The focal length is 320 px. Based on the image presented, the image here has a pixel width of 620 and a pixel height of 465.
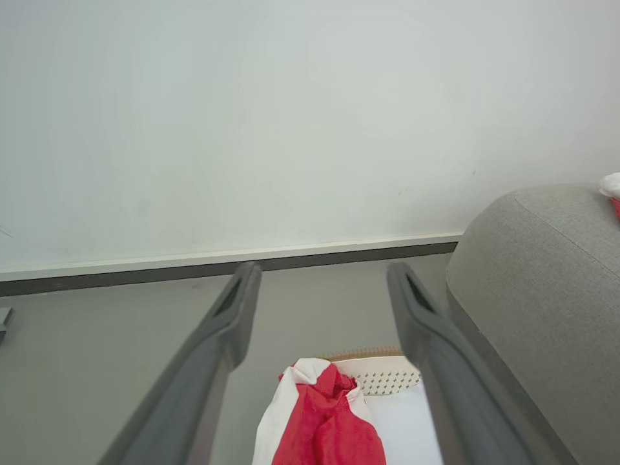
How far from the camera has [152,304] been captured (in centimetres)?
69.4

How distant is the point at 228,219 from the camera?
70.6cm

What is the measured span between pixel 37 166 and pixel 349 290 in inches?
26.53

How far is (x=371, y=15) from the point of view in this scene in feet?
1.782

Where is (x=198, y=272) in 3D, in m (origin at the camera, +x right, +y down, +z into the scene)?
(-0.267, 0.096, 0.760)

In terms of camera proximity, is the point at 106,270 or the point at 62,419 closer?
the point at 62,419

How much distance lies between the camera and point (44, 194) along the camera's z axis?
1.907ft

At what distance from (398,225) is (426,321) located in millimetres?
787

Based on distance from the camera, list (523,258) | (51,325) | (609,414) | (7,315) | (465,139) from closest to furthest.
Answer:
(609,414) → (523,258) → (7,315) → (51,325) → (465,139)

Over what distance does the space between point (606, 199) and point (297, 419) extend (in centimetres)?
57.9

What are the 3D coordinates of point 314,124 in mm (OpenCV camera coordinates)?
(10, -212, 630)

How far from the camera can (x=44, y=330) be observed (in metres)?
0.615

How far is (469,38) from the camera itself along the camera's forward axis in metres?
0.601

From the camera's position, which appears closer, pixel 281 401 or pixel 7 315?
pixel 281 401

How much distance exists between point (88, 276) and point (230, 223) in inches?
13.31

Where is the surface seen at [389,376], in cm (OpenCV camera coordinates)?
(12.8, 23.0, 49.2)

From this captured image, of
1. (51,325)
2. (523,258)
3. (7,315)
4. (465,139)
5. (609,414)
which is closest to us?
(609,414)

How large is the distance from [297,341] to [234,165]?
0.383 m

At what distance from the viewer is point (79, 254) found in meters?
0.666

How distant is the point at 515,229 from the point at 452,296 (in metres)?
0.204

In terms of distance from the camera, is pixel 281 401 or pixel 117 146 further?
pixel 117 146

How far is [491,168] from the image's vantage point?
0.799 metres

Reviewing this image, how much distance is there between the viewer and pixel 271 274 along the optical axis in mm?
804
